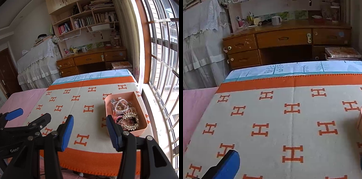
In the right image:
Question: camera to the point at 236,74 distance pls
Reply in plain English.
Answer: The point at 236,74 lies at roughly 68.5 cm from the camera.

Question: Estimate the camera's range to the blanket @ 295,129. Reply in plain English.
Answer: Along the camera's viewing axis, the blanket @ 295,129 is 34.7 cm out.

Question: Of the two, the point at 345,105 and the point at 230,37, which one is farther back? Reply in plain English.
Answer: Of the point at 345,105 and the point at 230,37, the one farther from the camera is the point at 230,37.

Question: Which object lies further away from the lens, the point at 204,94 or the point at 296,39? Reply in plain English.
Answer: Of the point at 204,94 and the point at 296,39, the one farther from the camera is the point at 296,39.

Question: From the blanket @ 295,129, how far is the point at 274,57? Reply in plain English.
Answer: The 3D distance between the blanket @ 295,129 and the point at 274,57 comes to 129.7 cm.

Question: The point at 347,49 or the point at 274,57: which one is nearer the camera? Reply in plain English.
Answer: Looking at the point at 347,49 and the point at 274,57, the camera sits closer to the point at 347,49.

